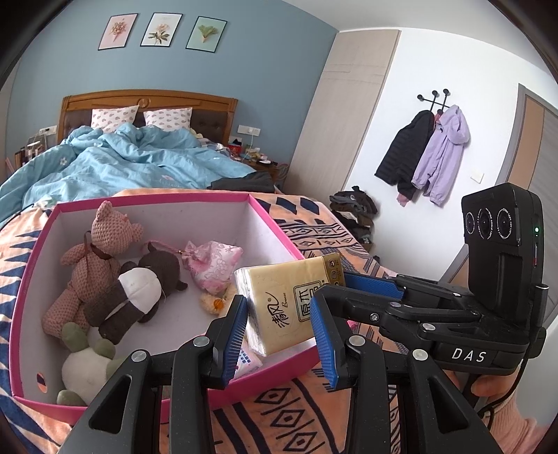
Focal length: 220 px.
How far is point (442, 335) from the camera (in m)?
0.068
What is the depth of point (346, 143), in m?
1.761
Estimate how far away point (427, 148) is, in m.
1.071
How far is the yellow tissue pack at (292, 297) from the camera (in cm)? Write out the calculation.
Actual span ≈ 5.0 cm
Endpoints: (287, 262), (299, 343)
Apparent span = √((299 − 287)² + (343 − 262)²) = 82 px
Distance = focal length × actual span ÷ apparent span = 220 × 5.0 ÷ 82 = 13.4 cm
